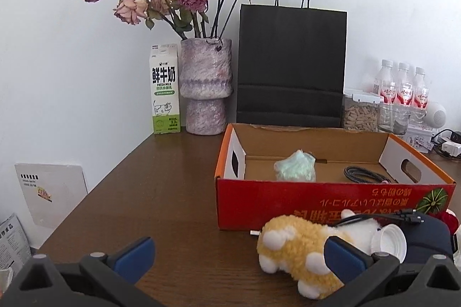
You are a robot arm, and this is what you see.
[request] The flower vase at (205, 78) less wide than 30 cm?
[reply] yes
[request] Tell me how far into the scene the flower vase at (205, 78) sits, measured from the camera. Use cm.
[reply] Roughly 59.3 cm.
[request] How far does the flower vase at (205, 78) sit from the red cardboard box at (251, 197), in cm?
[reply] That's roughly 39.9 cm.
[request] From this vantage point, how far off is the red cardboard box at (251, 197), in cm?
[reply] 29.6 cm.
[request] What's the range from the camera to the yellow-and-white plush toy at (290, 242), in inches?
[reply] Around 9.1 in.
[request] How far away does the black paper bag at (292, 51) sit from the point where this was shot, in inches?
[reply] Its depth is about 22.4 in.
